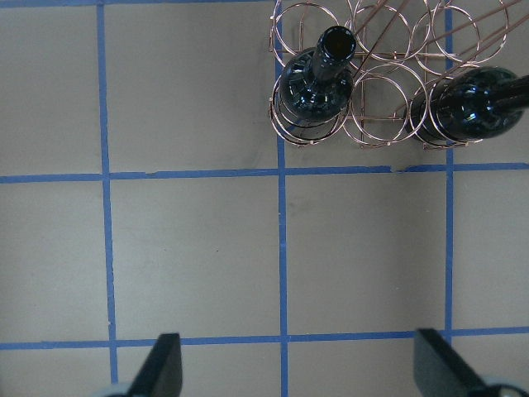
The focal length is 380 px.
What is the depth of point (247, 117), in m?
0.529
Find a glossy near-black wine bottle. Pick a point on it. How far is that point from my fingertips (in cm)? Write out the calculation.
Where the fingertips would meet: at (295, 339), depth ≈ 16.0 cm
Glossy near-black wine bottle: at (482, 103), depth ≈ 35.9 cm
Ahead = object depth − fingertip depth = 35.9 − 16.0 = 19.9 cm
Right of the fingertips ≈ 19.0 cm
Down from the fingertips ≈ -14.7 cm
Straight-line distance = √(ahead² + right² + down²) = √(19.9² + 19.0² + (-14.7)²) = 31.2 cm
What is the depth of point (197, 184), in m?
0.533
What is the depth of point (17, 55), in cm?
51.9
